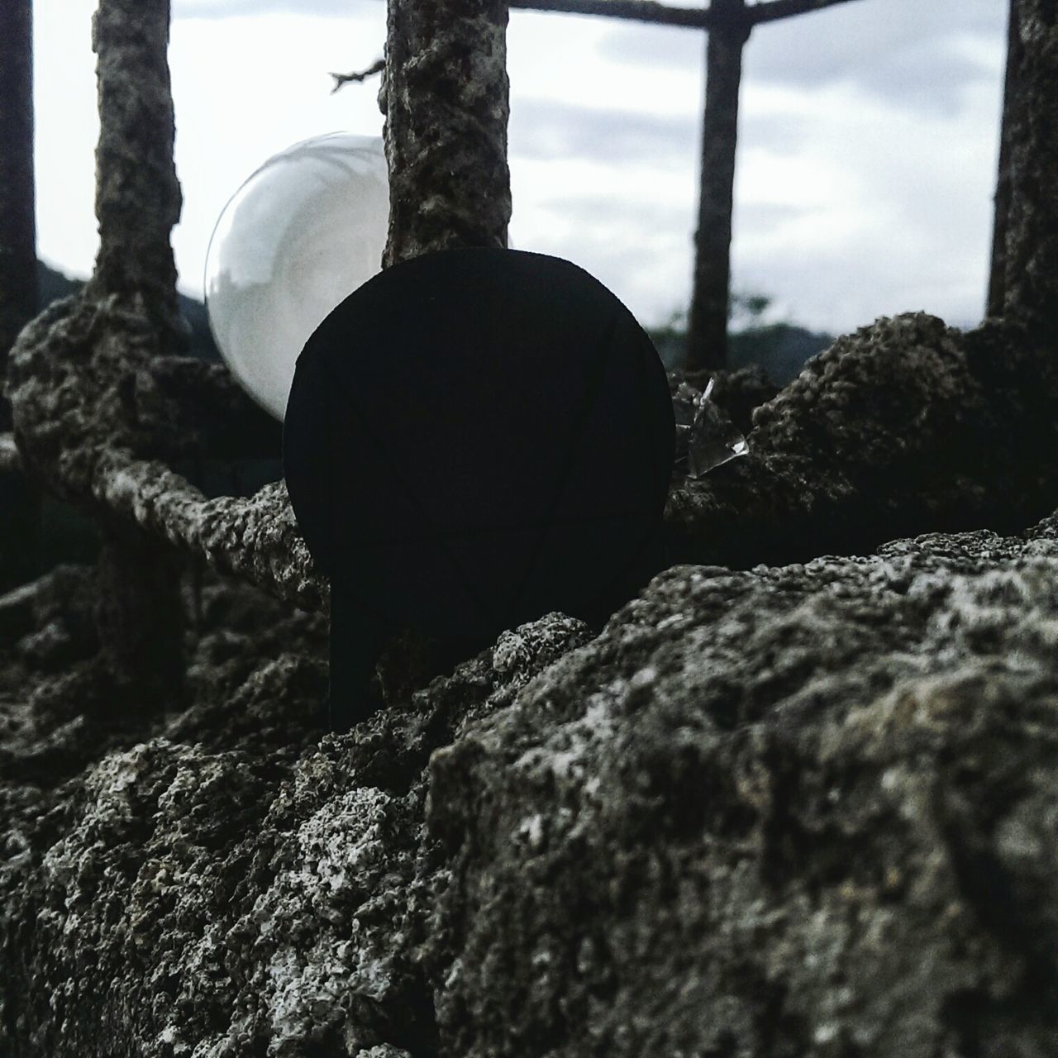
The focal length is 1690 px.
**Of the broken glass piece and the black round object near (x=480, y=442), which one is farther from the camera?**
The broken glass piece is further away.

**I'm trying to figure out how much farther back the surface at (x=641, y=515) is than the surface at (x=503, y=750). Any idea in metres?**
Just about 0.051 m.

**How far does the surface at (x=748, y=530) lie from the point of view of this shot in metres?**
Close to 0.330 m.

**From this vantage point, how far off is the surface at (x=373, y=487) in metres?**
0.288 m or so.

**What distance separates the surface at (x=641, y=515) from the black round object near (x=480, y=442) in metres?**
About 0.032 m apart.

